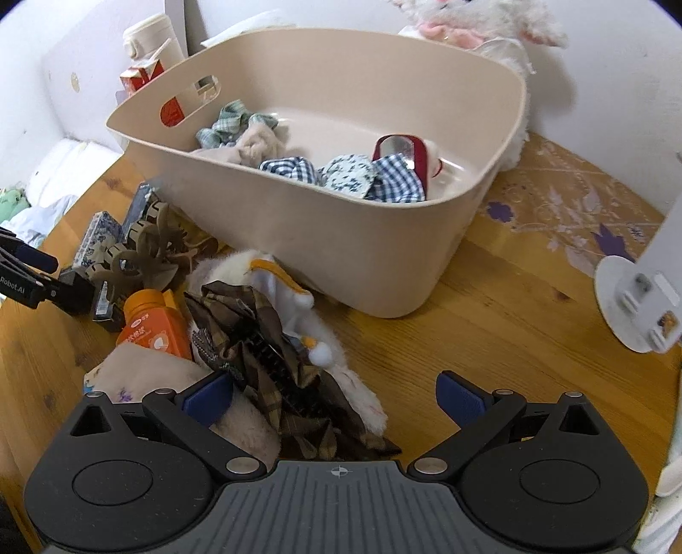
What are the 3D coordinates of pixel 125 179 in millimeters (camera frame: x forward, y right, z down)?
(320, -264, -148)

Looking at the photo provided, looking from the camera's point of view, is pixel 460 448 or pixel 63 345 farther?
pixel 63 345

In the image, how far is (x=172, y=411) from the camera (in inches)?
2.93

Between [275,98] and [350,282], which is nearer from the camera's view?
[350,282]

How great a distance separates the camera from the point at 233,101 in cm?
27.0

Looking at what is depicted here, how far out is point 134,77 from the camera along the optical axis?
0.208 metres

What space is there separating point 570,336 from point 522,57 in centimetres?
21.6

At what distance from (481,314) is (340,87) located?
24.1cm

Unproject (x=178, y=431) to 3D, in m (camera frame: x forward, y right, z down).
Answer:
(0.066, -0.038, 0.032)

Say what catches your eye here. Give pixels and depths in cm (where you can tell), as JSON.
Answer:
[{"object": "white plush toy", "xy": [478, 20]}, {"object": "brown plaid hair bow", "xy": [273, 362], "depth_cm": 13.1}, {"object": "beige bin", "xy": [384, 239], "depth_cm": 12.0}, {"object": "white stand", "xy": [640, 297]}]

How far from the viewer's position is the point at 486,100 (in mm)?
187

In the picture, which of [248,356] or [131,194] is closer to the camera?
[248,356]

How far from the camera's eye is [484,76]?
17.4cm

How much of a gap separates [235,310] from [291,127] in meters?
0.249

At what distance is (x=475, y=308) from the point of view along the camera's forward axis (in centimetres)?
20.0

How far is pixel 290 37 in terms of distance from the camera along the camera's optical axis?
9.38 inches

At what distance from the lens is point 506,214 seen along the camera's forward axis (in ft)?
0.766

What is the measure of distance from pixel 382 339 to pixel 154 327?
0.142m
